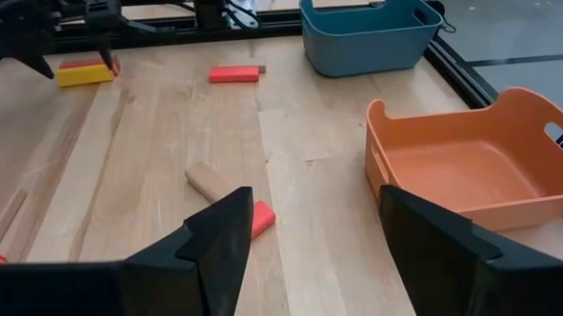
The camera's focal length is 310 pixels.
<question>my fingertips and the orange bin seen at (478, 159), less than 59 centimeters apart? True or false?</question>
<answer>true</answer>
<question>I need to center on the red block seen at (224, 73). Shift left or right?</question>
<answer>left</answer>
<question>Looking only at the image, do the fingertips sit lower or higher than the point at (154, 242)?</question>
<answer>higher</answer>
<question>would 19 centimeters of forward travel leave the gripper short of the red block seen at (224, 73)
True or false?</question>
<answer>true</answer>
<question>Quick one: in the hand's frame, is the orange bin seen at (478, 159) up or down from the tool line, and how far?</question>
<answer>8.7 centimeters down</answer>
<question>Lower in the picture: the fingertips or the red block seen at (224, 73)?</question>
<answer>the fingertips</answer>
